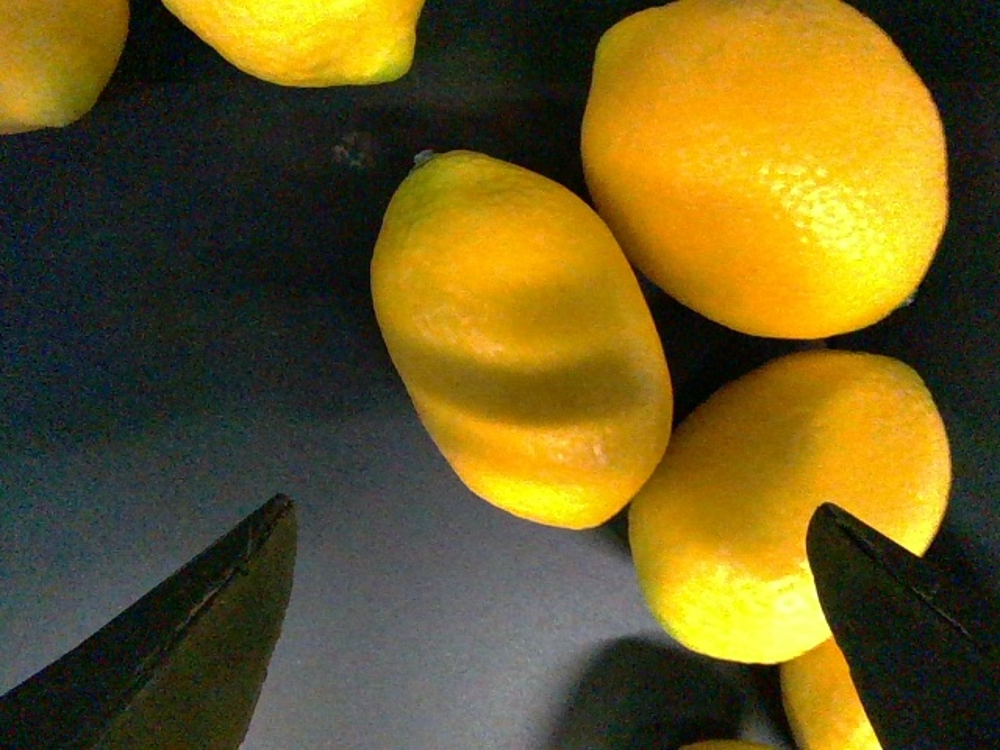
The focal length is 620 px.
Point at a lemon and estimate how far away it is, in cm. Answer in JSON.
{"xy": [524, 335], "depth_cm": 11.3}
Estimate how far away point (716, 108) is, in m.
0.11
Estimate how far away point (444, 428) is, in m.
0.12
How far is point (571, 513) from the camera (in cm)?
12.3
